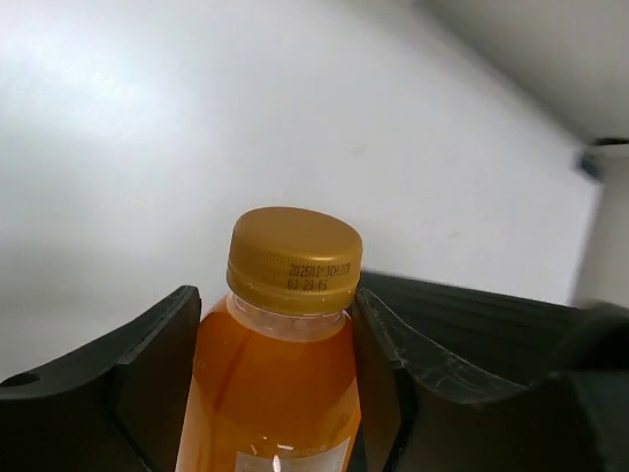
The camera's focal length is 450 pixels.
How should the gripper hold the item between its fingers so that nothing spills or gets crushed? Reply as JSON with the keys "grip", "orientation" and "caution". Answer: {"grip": "firm but gentle, around the sides below the cap", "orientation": "keep it upright", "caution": "avoid squeezing hard or twisting the cap"}
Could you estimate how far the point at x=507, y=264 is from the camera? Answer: 71.5 centimeters
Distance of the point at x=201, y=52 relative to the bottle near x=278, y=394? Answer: 33.6 centimeters
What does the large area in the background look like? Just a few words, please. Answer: A plain, pale, blurry surface
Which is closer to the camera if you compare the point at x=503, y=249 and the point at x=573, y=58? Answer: the point at x=573, y=58
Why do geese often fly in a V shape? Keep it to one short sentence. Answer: Flying in a V helps geese save energy by using the lift from the bird ahead.
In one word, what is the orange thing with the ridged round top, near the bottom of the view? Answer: Bottle
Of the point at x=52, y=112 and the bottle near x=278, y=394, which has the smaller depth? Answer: the bottle near x=278, y=394
